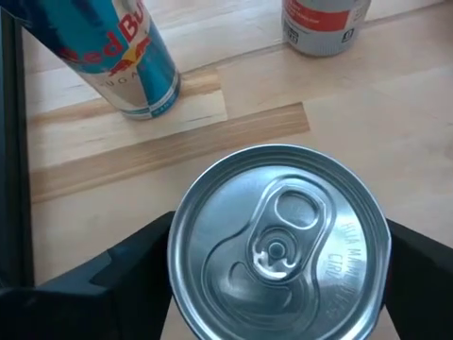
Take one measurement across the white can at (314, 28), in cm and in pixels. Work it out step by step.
True size: about 5.0 cm
Edges: (282, 28), (359, 28)
Size in the image = 359 - 282 = 77 px
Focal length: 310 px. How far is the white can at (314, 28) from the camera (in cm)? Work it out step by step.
Distance from the camera = focal length * true size / size in the image = 310 * 5.0 / 77 = 20.1 cm
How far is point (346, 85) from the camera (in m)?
0.214
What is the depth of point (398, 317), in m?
0.084
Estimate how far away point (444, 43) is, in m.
0.215
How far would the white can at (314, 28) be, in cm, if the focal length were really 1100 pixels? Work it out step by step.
Distance from the camera = focal length * true size / size in the image = 1100 * 5.0 / 77 = 71.4 cm
